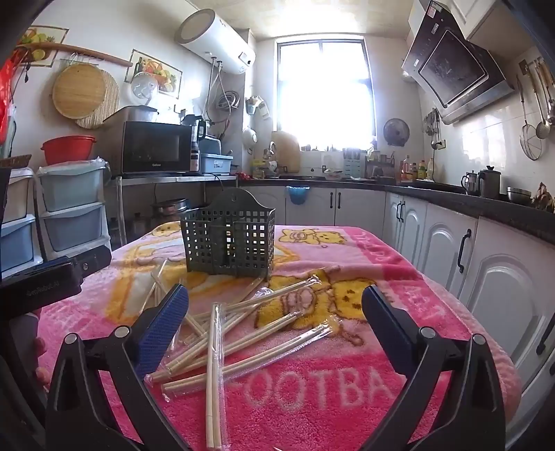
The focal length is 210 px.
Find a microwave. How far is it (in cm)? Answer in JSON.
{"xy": [135, 147], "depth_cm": 79.6}
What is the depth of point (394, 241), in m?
1.240
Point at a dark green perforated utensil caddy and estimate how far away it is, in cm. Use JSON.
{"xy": [228, 237], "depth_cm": 38.1}
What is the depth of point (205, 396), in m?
0.137
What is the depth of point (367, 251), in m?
0.524
